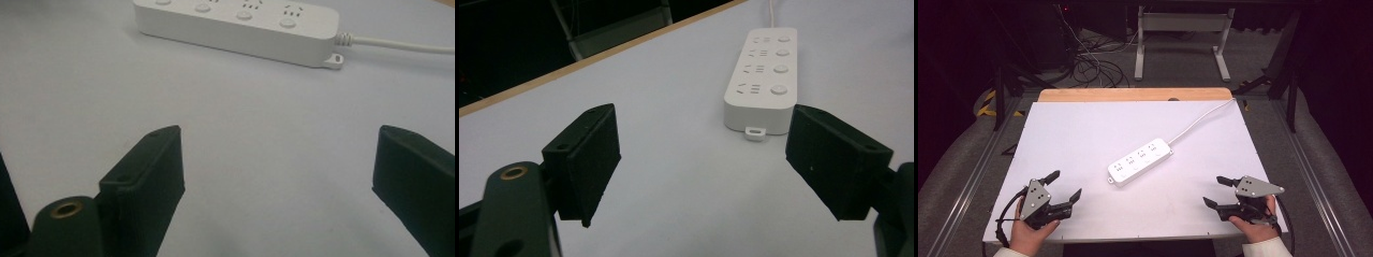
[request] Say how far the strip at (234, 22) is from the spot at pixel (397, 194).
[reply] 219 millimetres
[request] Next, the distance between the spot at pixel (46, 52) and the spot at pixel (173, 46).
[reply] 117 millimetres
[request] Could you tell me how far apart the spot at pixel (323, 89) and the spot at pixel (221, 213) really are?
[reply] 143 millimetres
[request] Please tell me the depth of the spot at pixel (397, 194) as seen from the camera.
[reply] 84 millimetres
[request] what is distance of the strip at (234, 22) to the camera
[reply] 263 millimetres
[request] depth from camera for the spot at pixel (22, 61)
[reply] 269 millimetres
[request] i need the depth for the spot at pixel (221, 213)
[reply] 168 millimetres
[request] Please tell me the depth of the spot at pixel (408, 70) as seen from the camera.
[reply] 266 millimetres
